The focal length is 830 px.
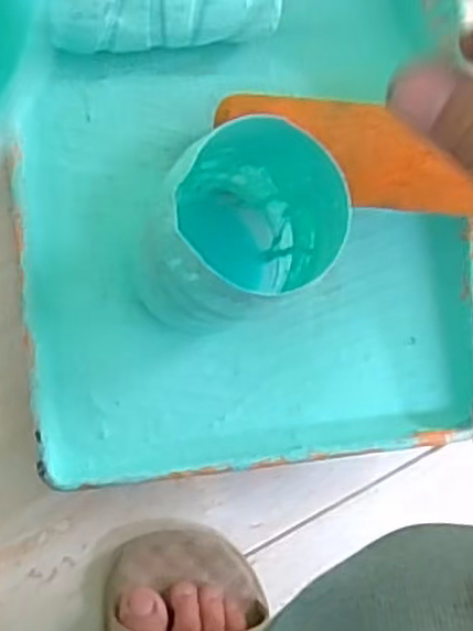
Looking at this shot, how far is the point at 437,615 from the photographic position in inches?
6.59

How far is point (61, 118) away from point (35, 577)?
280mm

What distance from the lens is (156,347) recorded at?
0.503 meters

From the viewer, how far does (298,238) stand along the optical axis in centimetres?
45.9

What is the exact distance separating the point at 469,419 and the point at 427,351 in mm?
50

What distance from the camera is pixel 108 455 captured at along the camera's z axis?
48.4 centimetres

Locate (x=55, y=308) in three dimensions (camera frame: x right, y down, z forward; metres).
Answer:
(-0.108, -0.004, 0.488)

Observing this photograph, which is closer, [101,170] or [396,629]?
[396,629]

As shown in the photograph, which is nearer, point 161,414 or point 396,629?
point 396,629

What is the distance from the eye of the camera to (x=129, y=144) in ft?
1.693

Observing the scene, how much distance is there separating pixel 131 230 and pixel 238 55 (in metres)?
0.135

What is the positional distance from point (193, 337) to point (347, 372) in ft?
0.339

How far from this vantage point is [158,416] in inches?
19.69

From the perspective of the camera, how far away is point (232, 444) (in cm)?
50.9

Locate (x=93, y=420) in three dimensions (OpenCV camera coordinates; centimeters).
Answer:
(-8.6, 6.3, 48.7)

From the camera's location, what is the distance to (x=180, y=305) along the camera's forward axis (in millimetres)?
508

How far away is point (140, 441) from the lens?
49.3cm

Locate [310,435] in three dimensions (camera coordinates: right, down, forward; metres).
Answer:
(0.046, 0.076, 0.521)

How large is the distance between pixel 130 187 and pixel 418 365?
21.5 cm

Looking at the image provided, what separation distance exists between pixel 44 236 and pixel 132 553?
0.200 m

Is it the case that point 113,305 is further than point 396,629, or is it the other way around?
point 113,305
